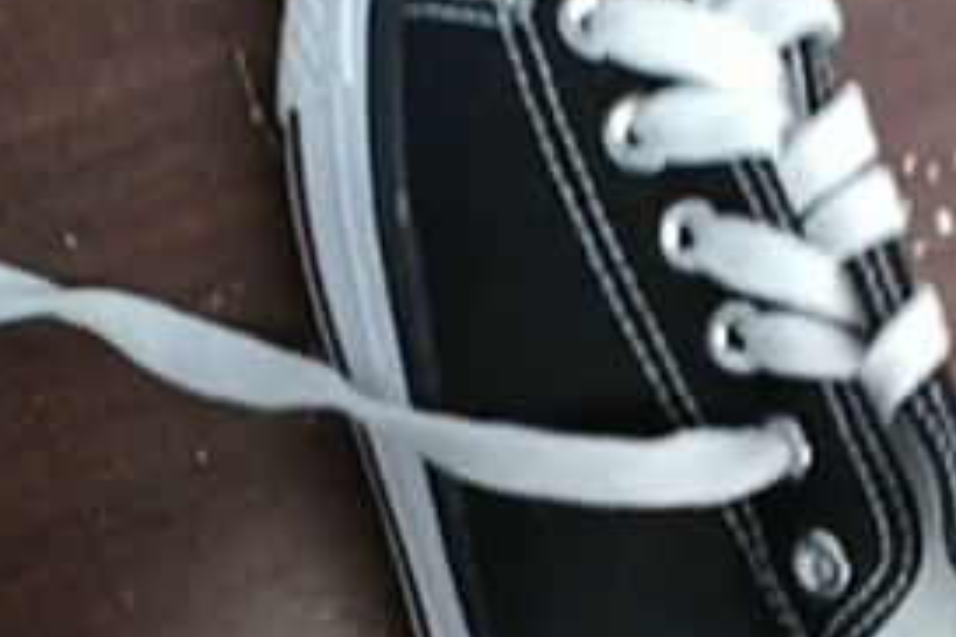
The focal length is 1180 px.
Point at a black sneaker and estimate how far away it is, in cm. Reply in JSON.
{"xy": [600, 201], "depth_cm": 15.9}
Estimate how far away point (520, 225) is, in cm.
15.8
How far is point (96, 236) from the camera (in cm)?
16.0
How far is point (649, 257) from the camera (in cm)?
15.9
